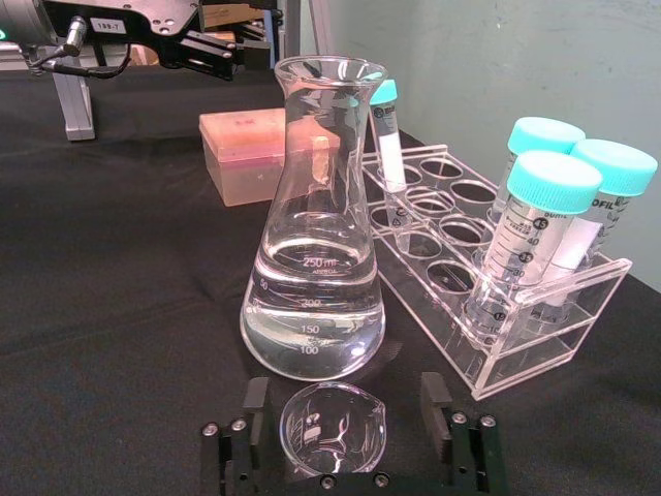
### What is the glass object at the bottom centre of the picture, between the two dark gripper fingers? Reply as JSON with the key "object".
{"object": "small glass beaker"}

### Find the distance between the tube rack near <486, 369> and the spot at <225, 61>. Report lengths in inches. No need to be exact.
10 inches

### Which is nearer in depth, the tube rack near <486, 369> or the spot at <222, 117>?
the tube rack near <486, 369>

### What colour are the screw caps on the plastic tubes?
The caps are turquoise.

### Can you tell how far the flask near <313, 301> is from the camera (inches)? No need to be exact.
8 inches

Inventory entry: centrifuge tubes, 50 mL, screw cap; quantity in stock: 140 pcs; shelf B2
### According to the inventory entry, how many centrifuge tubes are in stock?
140 pcs

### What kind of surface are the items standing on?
They are standing on a table covered with a black cloth.

